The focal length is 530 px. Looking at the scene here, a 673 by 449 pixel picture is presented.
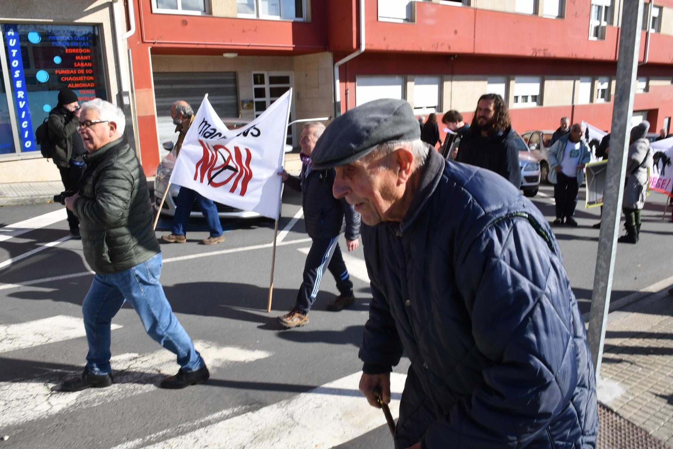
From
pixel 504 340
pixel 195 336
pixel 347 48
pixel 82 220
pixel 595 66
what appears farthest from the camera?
pixel 595 66

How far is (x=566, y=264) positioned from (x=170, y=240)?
5.26 metres

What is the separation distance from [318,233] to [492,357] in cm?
328

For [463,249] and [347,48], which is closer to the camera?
[463,249]

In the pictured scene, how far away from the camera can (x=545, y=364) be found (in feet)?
4.38

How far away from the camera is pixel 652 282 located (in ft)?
20.0

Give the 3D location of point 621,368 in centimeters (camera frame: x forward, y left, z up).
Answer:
(387, -207, -105)

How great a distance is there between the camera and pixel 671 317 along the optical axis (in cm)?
488

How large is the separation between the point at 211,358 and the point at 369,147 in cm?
309

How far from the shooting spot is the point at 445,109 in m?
19.8

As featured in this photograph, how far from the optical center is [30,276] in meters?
5.94

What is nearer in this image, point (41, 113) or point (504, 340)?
point (504, 340)

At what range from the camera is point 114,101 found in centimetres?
1304

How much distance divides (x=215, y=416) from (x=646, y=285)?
506 cm

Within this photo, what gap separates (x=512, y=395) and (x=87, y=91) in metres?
13.8

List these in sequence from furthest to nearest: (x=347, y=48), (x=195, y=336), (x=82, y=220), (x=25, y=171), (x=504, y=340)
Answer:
(x=347, y=48), (x=25, y=171), (x=195, y=336), (x=82, y=220), (x=504, y=340)

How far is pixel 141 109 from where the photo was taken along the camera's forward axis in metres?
13.9

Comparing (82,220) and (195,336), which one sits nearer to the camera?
(82,220)

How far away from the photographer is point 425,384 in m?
1.76

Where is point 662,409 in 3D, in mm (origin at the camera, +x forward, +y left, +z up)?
(3340, -2047, -1162)

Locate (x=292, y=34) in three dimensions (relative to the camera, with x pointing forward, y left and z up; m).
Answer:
(16.36, 1.36, 5.83)

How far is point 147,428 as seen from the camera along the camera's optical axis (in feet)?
10.4

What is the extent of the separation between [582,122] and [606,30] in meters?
17.9
